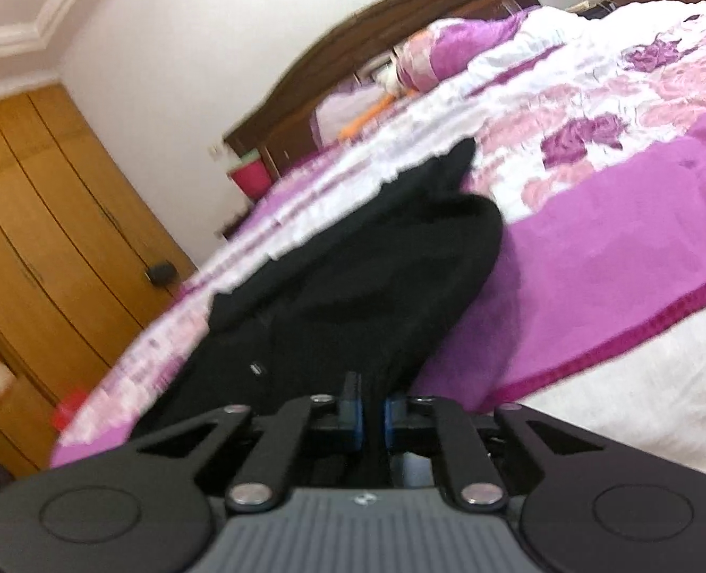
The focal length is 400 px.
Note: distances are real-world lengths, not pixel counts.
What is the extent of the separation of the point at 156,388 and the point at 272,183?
2056 mm

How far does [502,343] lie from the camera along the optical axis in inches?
7.51

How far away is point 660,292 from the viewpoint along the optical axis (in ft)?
0.477

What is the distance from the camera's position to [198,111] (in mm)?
2376

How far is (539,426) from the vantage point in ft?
0.256

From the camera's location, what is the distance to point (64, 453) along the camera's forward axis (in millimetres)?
630

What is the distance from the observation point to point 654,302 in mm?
145

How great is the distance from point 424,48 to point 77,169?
99.89 inches

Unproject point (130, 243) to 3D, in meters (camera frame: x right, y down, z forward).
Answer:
(-1.606, -0.310, 2.527)

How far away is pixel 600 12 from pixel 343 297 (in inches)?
85.81

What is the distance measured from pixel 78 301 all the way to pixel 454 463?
256.2 centimetres

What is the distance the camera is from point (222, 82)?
2.253 metres

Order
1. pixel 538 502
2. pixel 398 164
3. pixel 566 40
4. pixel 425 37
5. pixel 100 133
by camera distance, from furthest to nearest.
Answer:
pixel 100 133, pixel 425 37, pixel 566 40, pixel 398 164, pixel 538 502

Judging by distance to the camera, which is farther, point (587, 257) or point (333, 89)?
point (333, 89)

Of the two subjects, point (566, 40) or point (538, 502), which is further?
point (566, 40)

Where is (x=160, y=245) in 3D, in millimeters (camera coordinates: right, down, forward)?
(-1473, -309, 2768)

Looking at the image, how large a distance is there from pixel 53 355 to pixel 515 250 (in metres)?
2.341

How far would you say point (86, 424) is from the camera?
650 mm

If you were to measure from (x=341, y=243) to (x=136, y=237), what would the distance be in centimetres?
272.3

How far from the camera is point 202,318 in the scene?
644 mm

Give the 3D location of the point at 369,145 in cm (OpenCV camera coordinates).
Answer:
(4.2, -36.4, 97.4)

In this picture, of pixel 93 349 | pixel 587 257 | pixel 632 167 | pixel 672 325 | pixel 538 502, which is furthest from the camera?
pixel 93 349

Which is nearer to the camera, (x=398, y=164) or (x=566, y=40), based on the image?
(x=398, y=164)
